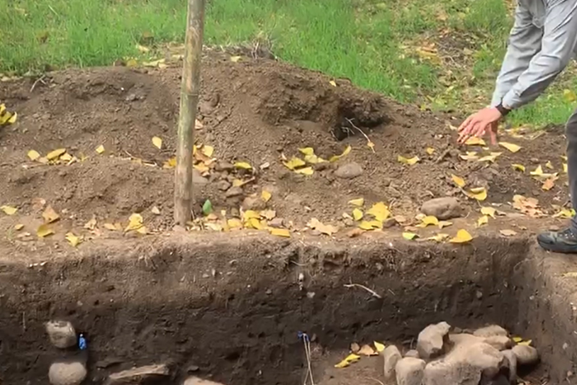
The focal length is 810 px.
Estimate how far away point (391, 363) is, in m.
4.309
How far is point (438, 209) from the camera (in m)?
4.949
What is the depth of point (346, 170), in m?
5.477
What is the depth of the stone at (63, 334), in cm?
457.4
